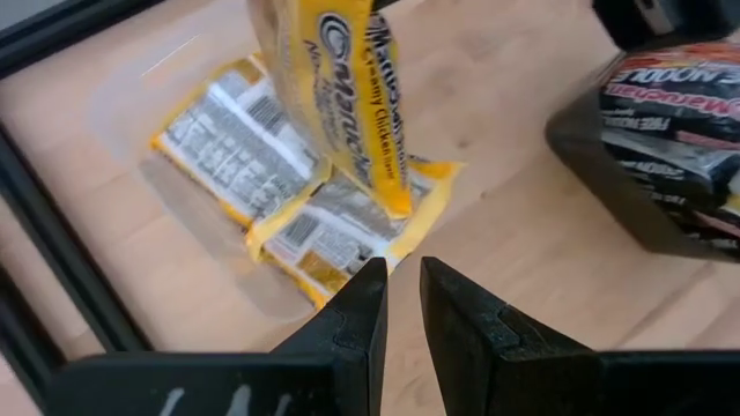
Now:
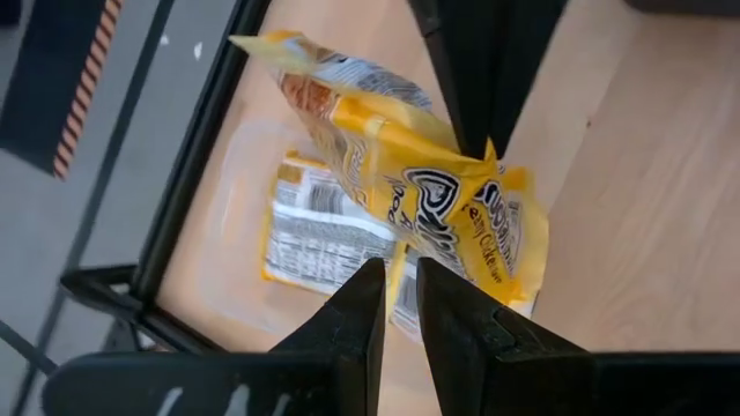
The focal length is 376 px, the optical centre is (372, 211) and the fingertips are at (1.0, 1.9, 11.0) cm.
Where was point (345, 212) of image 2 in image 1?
[279, 136]
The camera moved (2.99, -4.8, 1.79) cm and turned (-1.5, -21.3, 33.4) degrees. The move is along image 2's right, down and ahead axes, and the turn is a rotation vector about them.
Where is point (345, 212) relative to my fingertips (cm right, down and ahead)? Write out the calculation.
In image 1: (279, 136)
Lens distortion: small
With the camera's turn undone = (279, 136) rotated by (1.5, 21.3, -33.4) degrees = (385, 152)
Disparity in y = 152 - 212 = -60 px
Pixels from centre = 152 - 211 = -59 px
Depth = (focal length × move down - pixels from centre × move ahead) / disparity = (376 × (-4.8) - (-59) × 1.79) / (-60) = (-1804.8 - (-105.61)) / (-60) = -1699.19 / (-60) = 28.3 cm
Right of the camera = (x - centre x) × depth / focal length = (345 - 372) × 28.3 / 376 = -2.0 cm
Down from the camera = (y - centre y) × depth / focal length = (212 - 211) × 28.3 / 376 = 0.1 cm
Offset = (right, down, depth) - fingertips = (-2.0, 0.1, 28.3) - (1.0, 1.9, 11.0) = (-3.0, -1.8, 17.3) cm
Would closing now pinch that exact spot? no
